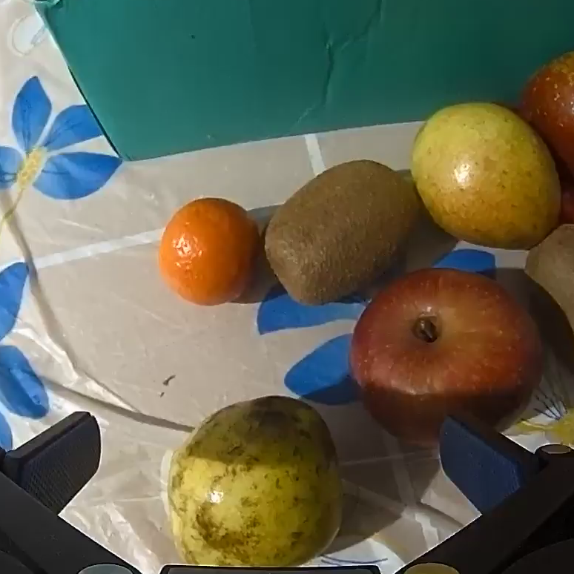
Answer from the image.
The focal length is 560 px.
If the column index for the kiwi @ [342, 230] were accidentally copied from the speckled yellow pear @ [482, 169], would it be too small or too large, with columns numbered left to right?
too large
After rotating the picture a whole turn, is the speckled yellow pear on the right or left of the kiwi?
right
